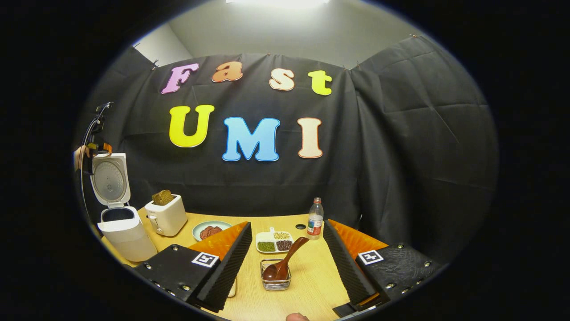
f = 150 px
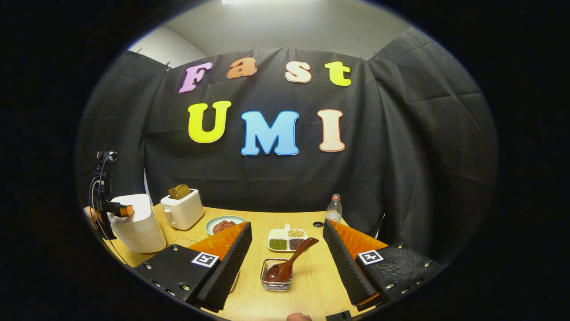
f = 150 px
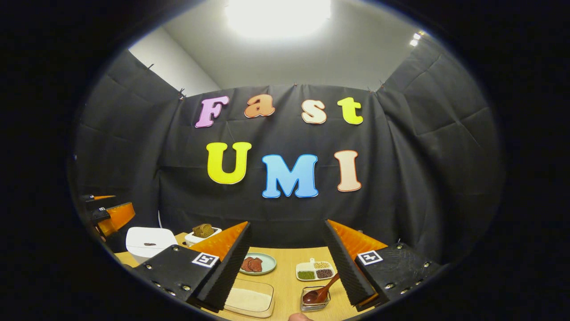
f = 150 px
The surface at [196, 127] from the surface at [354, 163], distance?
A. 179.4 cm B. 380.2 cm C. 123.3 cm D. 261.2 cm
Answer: C. 123.3 cm
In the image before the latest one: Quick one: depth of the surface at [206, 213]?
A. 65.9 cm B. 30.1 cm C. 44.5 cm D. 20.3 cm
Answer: A. 65.9 cm
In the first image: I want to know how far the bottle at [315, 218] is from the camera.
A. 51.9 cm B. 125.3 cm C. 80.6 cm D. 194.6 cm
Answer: A. 51.9 cm
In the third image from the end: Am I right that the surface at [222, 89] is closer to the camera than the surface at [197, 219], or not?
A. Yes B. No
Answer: B. No
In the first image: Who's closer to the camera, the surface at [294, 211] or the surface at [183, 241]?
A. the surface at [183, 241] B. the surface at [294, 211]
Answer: A. the surface at [183, 241]
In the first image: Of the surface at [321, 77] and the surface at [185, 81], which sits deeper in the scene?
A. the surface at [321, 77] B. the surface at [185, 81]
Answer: A. the surface at [321, 77]
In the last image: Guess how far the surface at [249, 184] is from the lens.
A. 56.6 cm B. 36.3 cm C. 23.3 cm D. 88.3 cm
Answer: D. 88.3 cm
